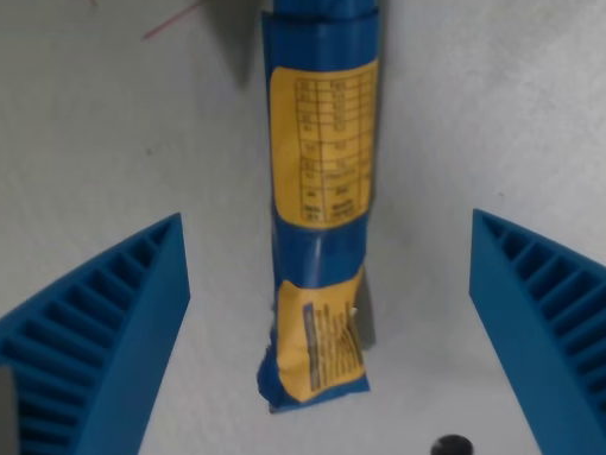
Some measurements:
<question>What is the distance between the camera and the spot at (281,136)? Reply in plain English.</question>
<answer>Close to 0.221 m.</answer>
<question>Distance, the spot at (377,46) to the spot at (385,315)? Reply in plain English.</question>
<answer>Roughly 0.113 m.</answer>
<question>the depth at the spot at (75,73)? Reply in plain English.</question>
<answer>The depth is 0.242 m.</answer>
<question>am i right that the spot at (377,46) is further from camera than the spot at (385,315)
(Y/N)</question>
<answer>N</answer>
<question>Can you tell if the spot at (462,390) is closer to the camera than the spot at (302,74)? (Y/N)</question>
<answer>N</answer>
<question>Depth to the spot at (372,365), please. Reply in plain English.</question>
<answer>That's 0.291 m.</answer>
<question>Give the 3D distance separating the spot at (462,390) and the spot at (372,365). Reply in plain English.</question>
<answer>About 0.039 m apart.</answer>
